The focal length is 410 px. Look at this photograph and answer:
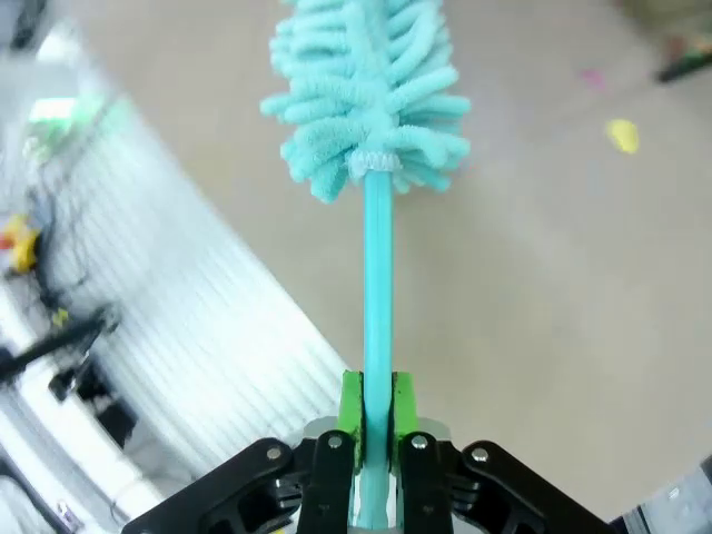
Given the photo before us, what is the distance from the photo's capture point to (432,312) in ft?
1.108

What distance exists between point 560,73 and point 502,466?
286mm

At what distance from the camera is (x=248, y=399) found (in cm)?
59.5

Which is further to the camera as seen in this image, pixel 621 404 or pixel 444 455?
pixel 621 404

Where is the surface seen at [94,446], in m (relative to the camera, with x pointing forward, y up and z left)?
(0.577, -0.295, 0.443)

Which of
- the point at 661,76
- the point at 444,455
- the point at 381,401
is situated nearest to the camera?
the point at 444,455

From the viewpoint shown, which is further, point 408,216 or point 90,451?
point 90,451

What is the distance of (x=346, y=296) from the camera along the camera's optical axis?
0.361 meters

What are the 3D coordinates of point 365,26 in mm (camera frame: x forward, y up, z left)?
(112, 80, -6)

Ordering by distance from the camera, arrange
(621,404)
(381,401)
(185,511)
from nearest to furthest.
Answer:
(185,511)
(381,401)
(621,404)

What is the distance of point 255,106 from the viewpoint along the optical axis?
340mm

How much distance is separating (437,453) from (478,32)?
0.973ft

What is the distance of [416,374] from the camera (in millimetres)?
359

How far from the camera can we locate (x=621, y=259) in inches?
10.67

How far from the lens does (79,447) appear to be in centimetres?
59.0

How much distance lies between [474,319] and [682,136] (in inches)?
9.32

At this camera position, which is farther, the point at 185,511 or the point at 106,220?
the point at 106,220

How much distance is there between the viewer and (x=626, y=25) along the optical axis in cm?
21.7

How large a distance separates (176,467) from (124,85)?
0.616 m

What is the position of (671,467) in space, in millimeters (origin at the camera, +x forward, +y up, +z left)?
(288, -195, -335)

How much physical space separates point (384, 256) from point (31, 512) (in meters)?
1.284

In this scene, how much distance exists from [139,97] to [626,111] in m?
0.469

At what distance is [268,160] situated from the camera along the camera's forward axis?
35.0cm
